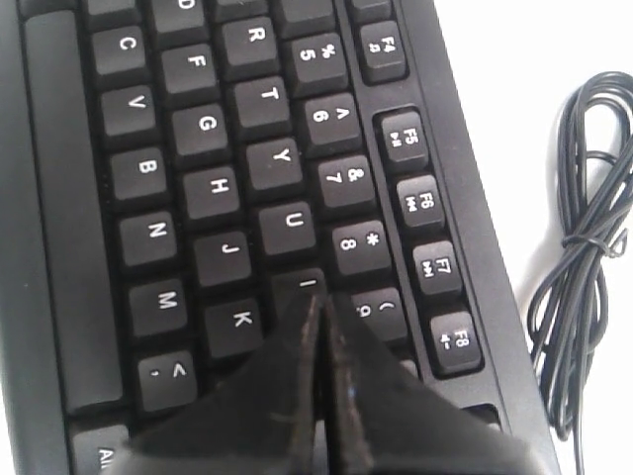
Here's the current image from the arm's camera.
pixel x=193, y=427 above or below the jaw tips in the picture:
below
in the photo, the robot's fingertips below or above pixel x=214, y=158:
below
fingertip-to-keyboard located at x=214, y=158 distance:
63 millimeters
